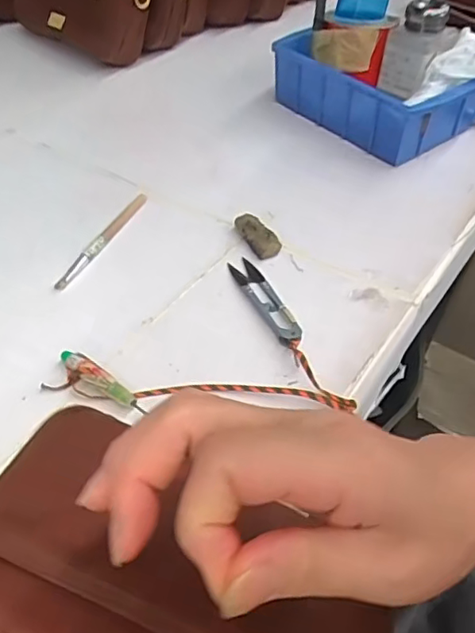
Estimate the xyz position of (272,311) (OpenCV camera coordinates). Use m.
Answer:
(0.027, -0.003, 0.442)

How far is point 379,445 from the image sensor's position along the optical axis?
173 millimetres

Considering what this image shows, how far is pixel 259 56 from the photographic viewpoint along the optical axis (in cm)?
80.3

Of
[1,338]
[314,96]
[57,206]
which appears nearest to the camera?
[1,338]

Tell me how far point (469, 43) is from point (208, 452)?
0.579m

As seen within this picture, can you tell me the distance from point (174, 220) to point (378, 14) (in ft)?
1.161

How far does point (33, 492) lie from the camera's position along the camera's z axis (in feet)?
0.752

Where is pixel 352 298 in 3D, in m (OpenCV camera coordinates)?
(0.090, -0.014, 0.455)

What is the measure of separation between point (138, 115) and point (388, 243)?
1.167 feet

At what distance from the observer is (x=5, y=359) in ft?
1.374

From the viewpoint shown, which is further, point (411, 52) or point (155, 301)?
point (411, 52)

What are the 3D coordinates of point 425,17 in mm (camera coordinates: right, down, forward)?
(180, -284, 574)

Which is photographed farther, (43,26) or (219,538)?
(43,26)

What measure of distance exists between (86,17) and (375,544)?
751mm

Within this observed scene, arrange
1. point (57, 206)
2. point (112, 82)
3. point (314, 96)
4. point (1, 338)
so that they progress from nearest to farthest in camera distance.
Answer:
point (1, 338)
point (57, 206)
point (314, 96)
point (112, 82)

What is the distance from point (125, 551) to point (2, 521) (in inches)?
2.94

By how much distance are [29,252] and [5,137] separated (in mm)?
213

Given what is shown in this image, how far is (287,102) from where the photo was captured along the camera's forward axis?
67.5 centimetres

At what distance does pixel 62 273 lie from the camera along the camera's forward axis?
0.477m

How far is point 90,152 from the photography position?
630mm

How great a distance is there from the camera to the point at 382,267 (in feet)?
1.567

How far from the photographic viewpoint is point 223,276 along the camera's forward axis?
0.474 m

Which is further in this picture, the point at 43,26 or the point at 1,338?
the point at 43,26
